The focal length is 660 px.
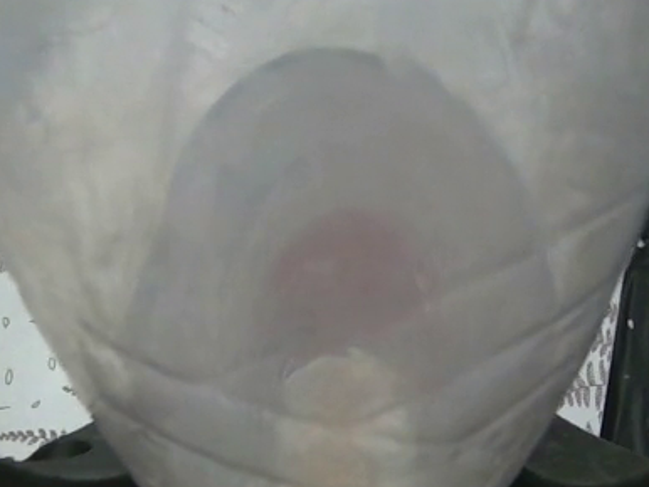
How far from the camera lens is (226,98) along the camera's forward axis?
5.4cm

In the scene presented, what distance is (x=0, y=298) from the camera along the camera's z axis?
26.1cm

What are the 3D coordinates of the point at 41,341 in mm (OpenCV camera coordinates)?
(-109, 38, 257)

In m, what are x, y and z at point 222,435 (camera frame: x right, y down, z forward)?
(-0.009, 0.018, 0.061)

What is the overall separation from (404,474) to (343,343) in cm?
1.5

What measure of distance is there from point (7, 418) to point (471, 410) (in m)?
0.231

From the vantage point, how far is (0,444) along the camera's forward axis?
0.242 meters

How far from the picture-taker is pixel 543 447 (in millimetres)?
77

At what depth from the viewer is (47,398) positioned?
0.250 meters

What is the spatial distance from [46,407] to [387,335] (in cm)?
22.7

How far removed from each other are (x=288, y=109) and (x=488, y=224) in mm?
20

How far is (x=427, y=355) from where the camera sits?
59 mm

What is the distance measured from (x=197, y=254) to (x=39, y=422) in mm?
222

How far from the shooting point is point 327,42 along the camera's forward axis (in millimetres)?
53

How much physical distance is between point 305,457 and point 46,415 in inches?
8.59

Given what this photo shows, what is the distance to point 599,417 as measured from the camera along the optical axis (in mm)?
292

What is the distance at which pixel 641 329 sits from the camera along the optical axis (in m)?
0.316

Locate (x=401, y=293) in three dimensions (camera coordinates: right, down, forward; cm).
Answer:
(0.7, 0.4, 5.7)
